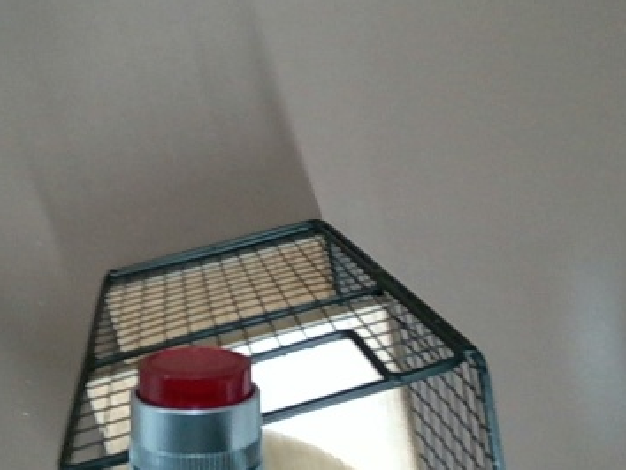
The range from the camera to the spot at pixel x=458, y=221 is 50.9 cm.
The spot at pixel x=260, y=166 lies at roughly 47.0 cm from the camera.
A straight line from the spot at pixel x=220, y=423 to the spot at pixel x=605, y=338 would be 49.5 cm long.
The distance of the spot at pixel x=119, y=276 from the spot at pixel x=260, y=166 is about 12.2 cm.
